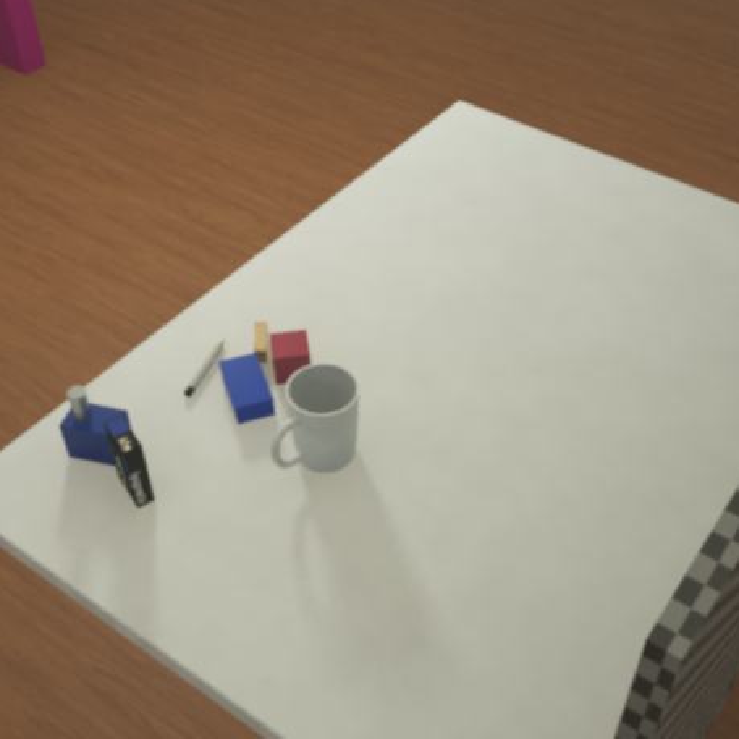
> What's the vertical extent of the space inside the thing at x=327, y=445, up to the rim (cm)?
9.9 cm.
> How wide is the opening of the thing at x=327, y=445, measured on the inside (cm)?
7.6 cm.
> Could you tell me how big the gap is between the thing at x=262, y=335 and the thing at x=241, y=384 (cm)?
0.9 cm.
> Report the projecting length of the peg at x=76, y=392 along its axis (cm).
3.8 cm.
